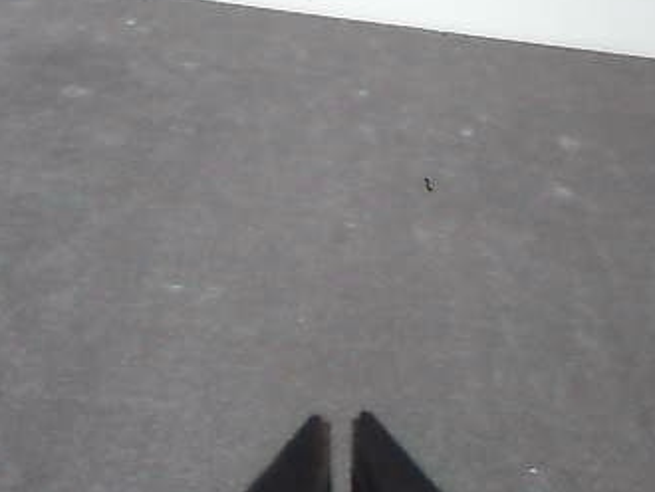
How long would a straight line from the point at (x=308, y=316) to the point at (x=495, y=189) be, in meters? The distance is about 0.166 meters.
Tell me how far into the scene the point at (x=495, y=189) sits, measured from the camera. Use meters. Roughly 0.490 meters.
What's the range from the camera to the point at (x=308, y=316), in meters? The depth is 0.371 meters.
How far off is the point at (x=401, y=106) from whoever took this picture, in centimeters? About 57.5 centimeters from the camera.
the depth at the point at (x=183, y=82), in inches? It's roughly 22.4 inches from the lens.
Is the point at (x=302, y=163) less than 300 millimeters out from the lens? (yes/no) no
